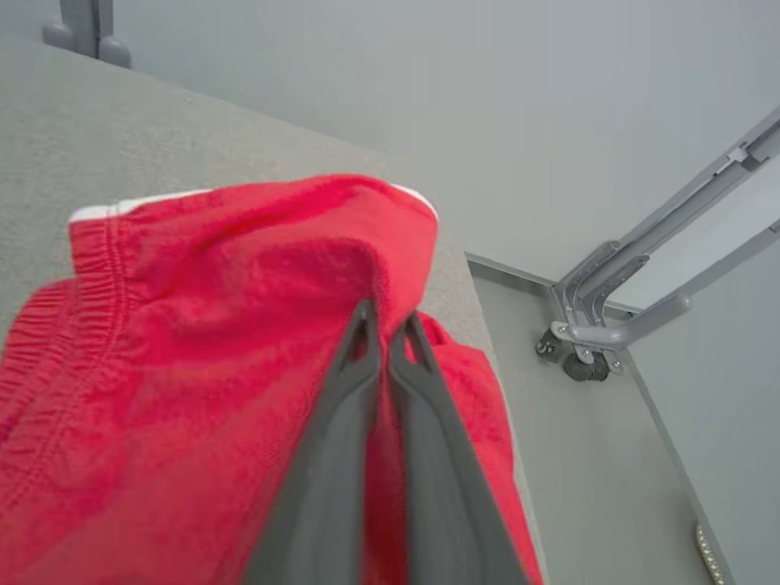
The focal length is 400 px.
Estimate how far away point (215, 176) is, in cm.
27.4
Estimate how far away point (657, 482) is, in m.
0.781
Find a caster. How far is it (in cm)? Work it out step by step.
Location: (582, 372)
Edges: (562, 366), (608, 366)
Apparent size = 608 − 562 = 46 px
True size ≈ 10.7 cm
Distance = focal length × true size / apparent size = 400 × 10.7 / 46 = 93.0 cm
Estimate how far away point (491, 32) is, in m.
0.566
